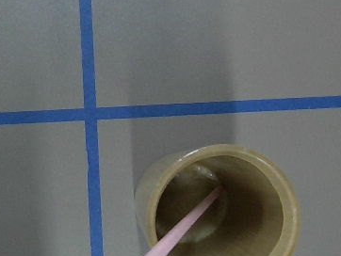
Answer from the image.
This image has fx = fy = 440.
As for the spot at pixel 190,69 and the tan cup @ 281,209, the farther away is the spot at pixel 190,69.
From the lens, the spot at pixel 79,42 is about 13.9 inches away.
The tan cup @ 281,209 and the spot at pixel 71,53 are 8.1 inches apart.
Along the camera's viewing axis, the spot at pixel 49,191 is 13.3 inches out.
